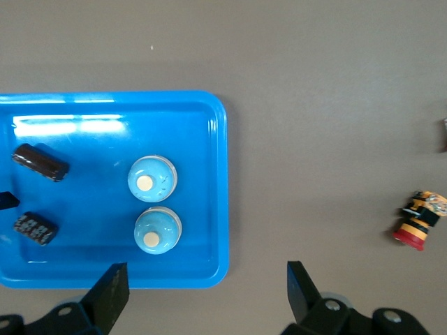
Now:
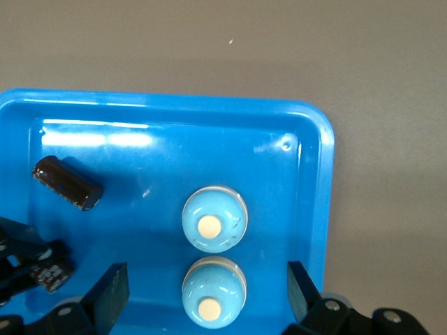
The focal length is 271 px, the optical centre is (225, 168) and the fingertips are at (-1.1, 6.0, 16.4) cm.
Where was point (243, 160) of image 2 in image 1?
[169, 135]
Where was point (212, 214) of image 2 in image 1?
[146, 174]
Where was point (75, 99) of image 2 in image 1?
[37, 99]
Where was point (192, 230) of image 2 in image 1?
[134, 187]
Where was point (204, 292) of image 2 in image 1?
[147, 228]
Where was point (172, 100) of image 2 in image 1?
[114, 95]
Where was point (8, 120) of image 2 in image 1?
out of view
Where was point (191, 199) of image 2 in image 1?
[133, 166]
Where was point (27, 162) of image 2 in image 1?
[6, 150]
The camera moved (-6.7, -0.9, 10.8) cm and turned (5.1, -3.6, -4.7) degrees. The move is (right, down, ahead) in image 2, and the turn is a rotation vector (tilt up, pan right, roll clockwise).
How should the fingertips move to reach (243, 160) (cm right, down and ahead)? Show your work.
Match in image 1: (169, 135)
Lens distortion: small
With the camera's turn undone = (169, 135) rotated by (-5.1, 3.6, 4.7) degrees = (189, 156)
Parallax in x = 189 - 243 = -54 px
Pixels from centre = 189 - 225 = -36 px
Depth = (focal length × move right - pixels from centre × move ahead) / parallax = (271 × (-6.7) - (-36) × 10.8) / (-54) = (-1815.7 - (-388.8)) / (-54) = -1426.9 / (-54) = 26.4 cm
Right of the camera = (x - centre x) × depth / focal length = (243 - 225) × 26.4 / 271 = 1.8 cm
Down from the camera = (y - centre y) × depth / focal length = (160 - 168) × 26.4 / 271 = -0.8 cm
Offset = (right, down, depth) - fingertips = (1.8, -0.8, 26.4) - (-1.1, 6.0, 16.4) = (2.9, -6.8, 10.0) cm
Between the fingers? no
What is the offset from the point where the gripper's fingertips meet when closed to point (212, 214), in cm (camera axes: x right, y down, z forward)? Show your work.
Match in image 1: (146, 174)
Lens distortion: small
With the camera's turn undone = (146, 174) rotated by (-5.1, 3.6, 4.7) degrees = (163, 192)
Parallax in x = 163 - 212 = -49 px
Pixels from centre = 163 - 225 = -62 px
Depth = (focal length × move right - pixels from centre × move ahead) / parallax = (271 × (-6.7) - (-62) × 10.8) / (-49) = (-1815.7 - (-669.6)) / (-49) = -1146.1 / (-49) = 23.4 cm
Right of the camera = (x - centre x) × depth / focal length = (212 - 225) × 23.4 / 271 = -1.1 cm
Down from the camera = (y - centre y) × depth / focal length = (214 - 168) × 23.4 / 271 = 4.0 cm
Offset = (right, down, depth) - fingertips = (-1.1, 4.0, 23.4) - (-1.1, 6.0, 16.4) = (0.0, -2.0, 7.0) cm
Between the fingers? no
